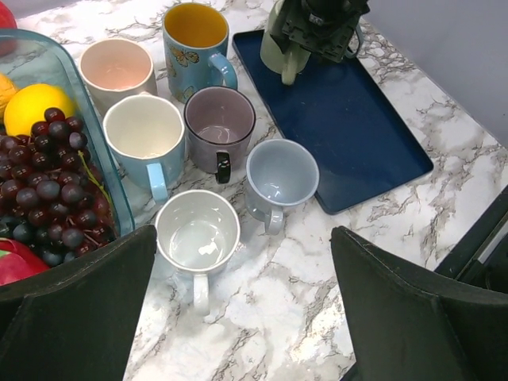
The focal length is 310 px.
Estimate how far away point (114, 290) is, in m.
0.11
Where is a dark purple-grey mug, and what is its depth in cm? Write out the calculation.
Pixel: (219, 114)
Endpoints: (203, 170), (228, 87)
Size in pixels = √((228 - 203)² + (170 - 87)²) = 87 px
True size ≈ 11.3 cm
Depth = focal length × true size / size in pixels = 310 × 11.3 / 87 = 40.3 cm
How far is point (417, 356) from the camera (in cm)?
7.1
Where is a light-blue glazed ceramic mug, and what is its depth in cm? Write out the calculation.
Pixel: (194, 29)
Endpoints: (165, 56), (227, 46)
Size in pixels = √((227 - 165)² + (56 - 46)²) = 63 px
True size ≈ 8.3 cm
Depth = focal length × true size / size in pixels = 310 × 8.3 / 63 = 40.8 cm
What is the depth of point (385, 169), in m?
0.50
